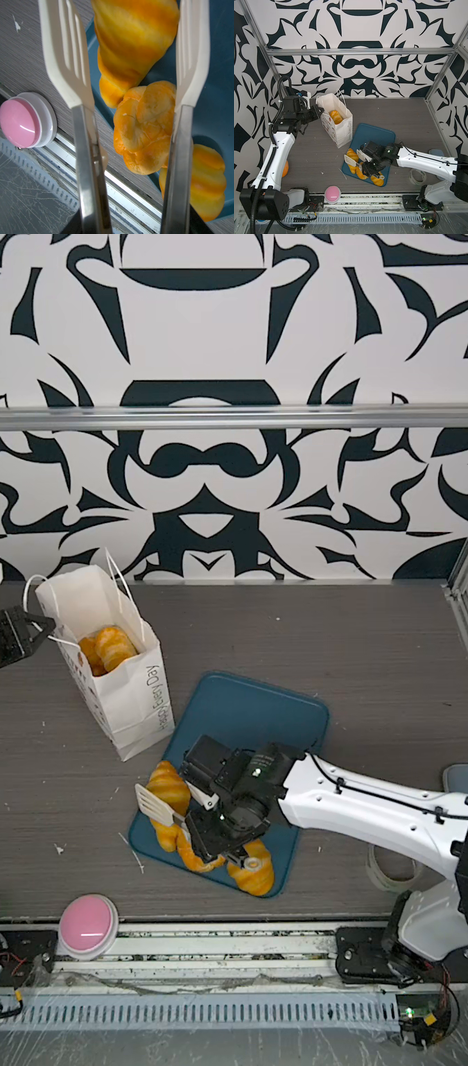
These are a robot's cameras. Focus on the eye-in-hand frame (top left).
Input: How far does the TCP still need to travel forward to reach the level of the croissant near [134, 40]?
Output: 0.060 meters
